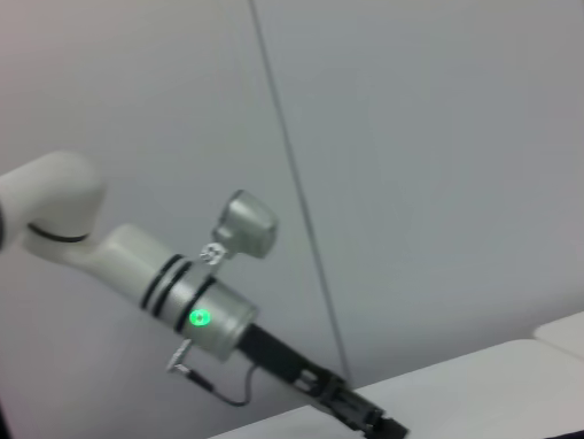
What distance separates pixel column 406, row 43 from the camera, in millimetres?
841 millimetres

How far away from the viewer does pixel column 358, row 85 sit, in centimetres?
84.2 centimetres

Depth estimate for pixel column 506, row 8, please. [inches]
33.5 inches

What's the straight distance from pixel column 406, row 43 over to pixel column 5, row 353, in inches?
23.8 inches

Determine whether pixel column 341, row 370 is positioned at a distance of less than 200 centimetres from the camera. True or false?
true

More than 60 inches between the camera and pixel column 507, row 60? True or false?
false

